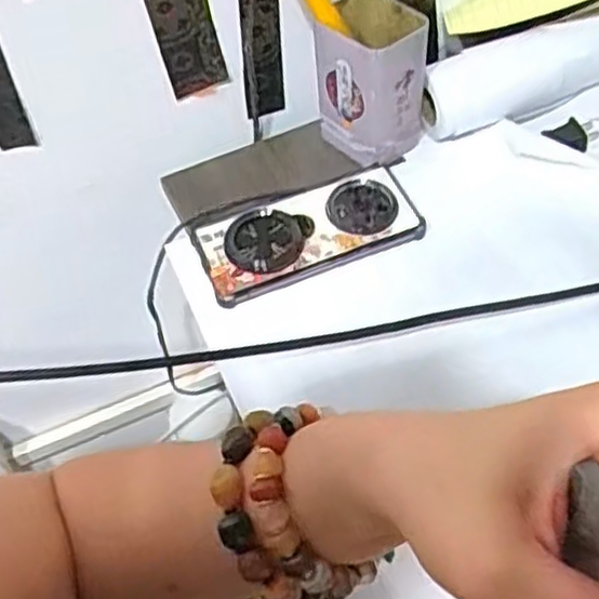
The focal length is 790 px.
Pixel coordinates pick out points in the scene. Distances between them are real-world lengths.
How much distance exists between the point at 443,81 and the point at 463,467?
47.6 centimetres

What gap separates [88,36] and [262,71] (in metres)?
0.144

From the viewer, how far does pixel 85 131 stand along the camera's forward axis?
0.634 m

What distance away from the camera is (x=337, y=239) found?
1.940 ft

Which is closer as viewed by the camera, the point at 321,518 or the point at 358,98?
the point at 321,518

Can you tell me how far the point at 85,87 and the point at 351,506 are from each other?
1.462 feet

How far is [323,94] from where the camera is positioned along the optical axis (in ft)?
2.091

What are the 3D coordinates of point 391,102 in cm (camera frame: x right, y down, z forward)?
(7.1, -15.0, 60.2)

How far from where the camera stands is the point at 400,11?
59.8cm

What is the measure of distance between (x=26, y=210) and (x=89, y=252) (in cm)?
6.9

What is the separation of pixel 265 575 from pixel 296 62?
459mm

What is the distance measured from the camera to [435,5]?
2.154 feet

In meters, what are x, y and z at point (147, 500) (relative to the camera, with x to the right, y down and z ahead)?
(-0.067, 0.089, 0.352)

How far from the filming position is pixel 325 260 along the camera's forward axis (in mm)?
585

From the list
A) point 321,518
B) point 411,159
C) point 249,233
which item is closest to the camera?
point 321,518

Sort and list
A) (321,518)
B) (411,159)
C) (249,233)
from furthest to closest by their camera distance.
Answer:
1. (411,159)
2. (249,233)
3. (321,518)

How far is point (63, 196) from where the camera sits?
67.1cm

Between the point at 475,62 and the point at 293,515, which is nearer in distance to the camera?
the point at 293,515

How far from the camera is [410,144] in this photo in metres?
0.656

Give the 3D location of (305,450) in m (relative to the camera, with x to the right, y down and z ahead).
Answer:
(0.002, 0.057, 0.296)

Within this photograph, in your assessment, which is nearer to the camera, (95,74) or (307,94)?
(95,74)

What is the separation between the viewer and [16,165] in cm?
63.6

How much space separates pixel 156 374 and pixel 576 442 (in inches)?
27.06
